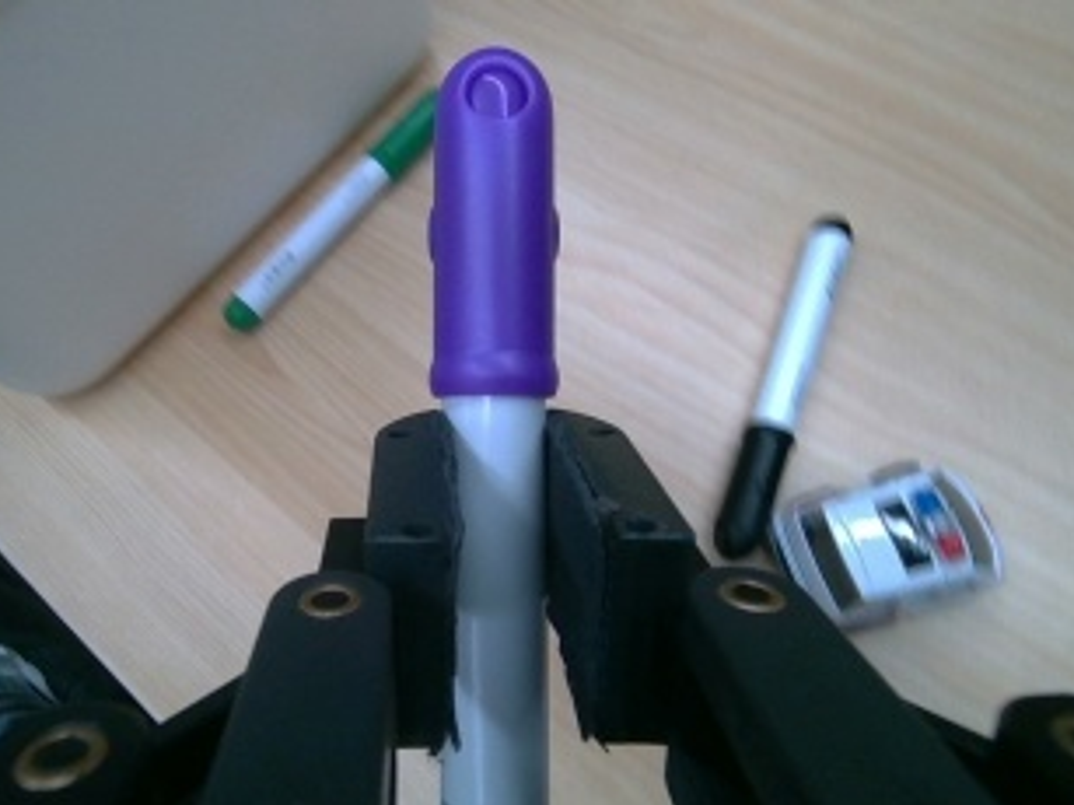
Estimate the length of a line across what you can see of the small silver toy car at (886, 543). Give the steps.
Physical size ≈ 3.7 cm
Opposite edges: (867, 480), (907, 607)
Size in pixels = √((907 - 867)² + (607 - 480)²) = 133 px
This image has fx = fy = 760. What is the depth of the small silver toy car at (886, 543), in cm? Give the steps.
Distance from the camera = focal length × physical size / size in pixels = 760 × 3.7 / 133 = 21.1 cm
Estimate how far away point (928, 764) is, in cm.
5.1
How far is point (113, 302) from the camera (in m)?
0.273
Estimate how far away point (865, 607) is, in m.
0.216
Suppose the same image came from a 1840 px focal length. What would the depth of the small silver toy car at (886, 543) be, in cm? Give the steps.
Distance from the camera = focal length × physical size / size in pixels = 1840 × 3.7 / 133 = 51.2 cm
